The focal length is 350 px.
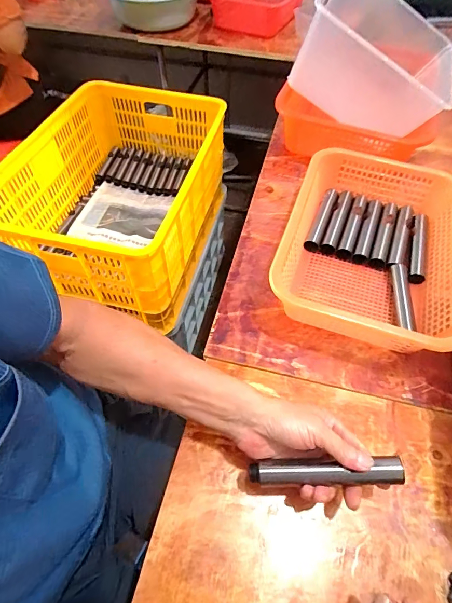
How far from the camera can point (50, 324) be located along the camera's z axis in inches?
13.26

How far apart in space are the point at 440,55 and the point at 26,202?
39.29 inches

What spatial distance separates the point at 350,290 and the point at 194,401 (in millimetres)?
310

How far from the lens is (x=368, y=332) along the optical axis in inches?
18.93

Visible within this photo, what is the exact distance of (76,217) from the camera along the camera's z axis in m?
1.042

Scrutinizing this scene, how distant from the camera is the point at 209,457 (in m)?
0.424

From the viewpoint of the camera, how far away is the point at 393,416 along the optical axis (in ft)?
1.476

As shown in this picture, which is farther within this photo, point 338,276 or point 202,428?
point 338,276

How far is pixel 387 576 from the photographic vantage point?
1.183 ft

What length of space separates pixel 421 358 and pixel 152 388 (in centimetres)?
37.0

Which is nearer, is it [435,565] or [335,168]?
[435,565]

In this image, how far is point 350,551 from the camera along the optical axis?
1.228ft

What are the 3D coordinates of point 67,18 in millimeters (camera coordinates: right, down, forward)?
(-494, -885, 1107)

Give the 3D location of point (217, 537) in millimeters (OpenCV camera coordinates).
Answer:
(-8, 250, 381)

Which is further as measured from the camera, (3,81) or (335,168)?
(3,81)

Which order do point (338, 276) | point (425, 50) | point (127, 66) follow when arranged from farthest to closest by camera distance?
1. point (127, 66)
2. point (425, 50)
3. point (338, 276)

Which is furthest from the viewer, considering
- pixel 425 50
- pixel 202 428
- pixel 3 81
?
pixel 3 81

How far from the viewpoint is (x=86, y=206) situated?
1054 millimetres

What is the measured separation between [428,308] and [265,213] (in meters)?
0.311

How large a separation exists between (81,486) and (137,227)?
2.364 ft

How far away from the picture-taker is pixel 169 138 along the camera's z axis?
1101 millimetres

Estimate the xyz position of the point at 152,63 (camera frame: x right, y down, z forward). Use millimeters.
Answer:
(-342, -1113, 1646)

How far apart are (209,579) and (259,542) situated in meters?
0.060
